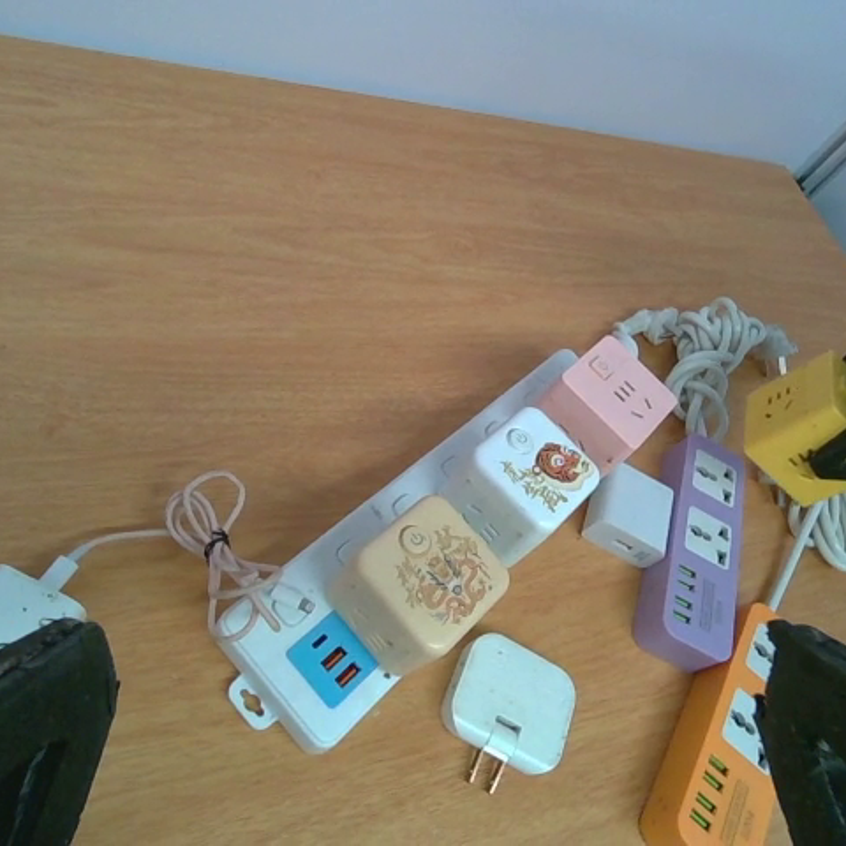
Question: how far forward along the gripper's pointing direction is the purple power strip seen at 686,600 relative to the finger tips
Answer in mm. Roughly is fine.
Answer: 254

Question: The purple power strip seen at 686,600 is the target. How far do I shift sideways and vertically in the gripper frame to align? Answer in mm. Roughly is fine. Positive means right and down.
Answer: (150, 206)

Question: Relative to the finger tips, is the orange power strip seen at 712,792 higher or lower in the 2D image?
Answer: lower

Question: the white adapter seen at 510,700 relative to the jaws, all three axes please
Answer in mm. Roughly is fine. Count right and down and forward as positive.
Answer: (39, 216, 187)

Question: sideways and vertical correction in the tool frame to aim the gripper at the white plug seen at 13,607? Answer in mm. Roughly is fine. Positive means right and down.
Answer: (-179, 127)

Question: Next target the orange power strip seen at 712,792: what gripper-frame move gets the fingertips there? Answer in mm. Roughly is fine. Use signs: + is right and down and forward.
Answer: (145, 257, 166)

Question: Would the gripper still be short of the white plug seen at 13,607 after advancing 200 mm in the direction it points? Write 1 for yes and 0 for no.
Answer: 0

